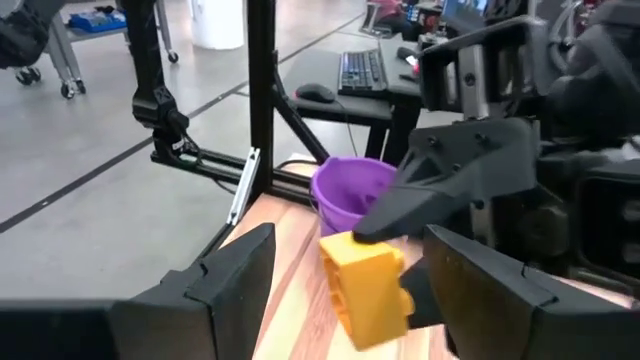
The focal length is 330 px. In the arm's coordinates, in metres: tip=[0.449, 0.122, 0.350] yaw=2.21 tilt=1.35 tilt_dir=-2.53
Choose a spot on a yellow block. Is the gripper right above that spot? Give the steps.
Yellow block: pixel (372, 303)
Where the gripper would land: (349, 251)
Gap right in the picture ~ 0.009 m
Gap up in the picture ~ -0.013 m
Picture right, in the arm's axes = (cos(yaw), sin(yaw)) = (cos(2.21), sin(2.21)) = (-0.597, 0.803)
Picture up, in the arm's axes = (-sin(yaw), cos(yaw)) = (-0.803, -0.597)
Move = gap right * picture right + gap up * picture up = 0.009 * (-0.597, 0.803) + (-0.013) * (-0.803, -0.597) = (0.005, 0.015) m
Target = tip + move = (0.449, 0.122) + (0.005, 0.015) = (0.454, 0.137) m
Distance to move = sqrt(0.005**2 + 0.015**2) = 0.016 m
Lined up (within 0.02 m)? 0.016 < 0.02, so yes
